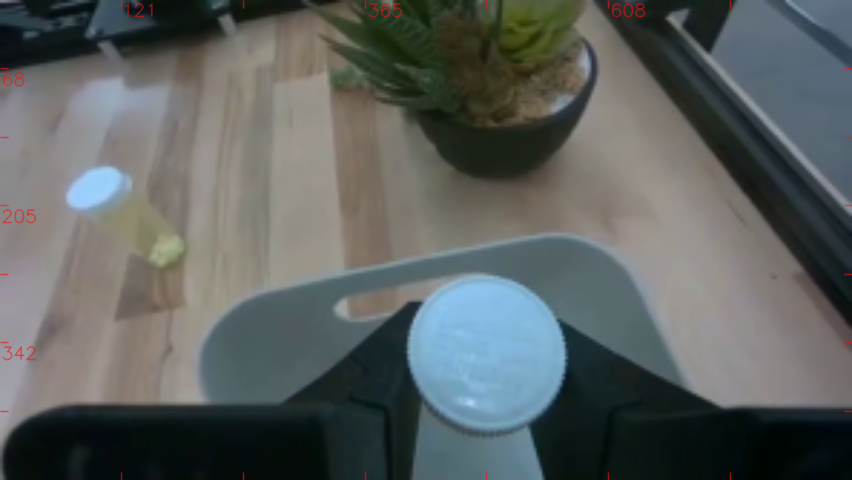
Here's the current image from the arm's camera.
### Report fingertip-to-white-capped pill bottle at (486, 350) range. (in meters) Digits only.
0.038

